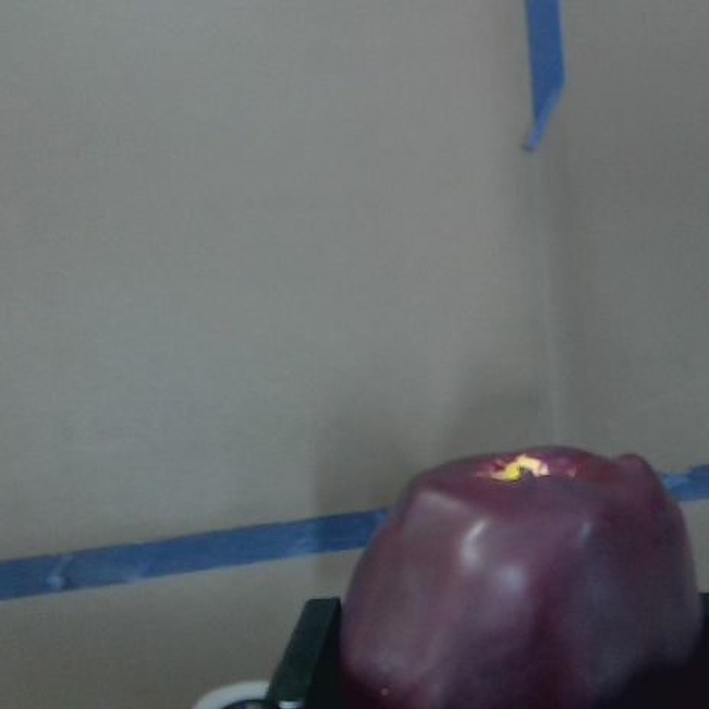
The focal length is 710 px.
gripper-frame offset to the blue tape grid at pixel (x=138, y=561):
Left by 9.5 cm, up by 0.5 cm and forward by 2.4 cm
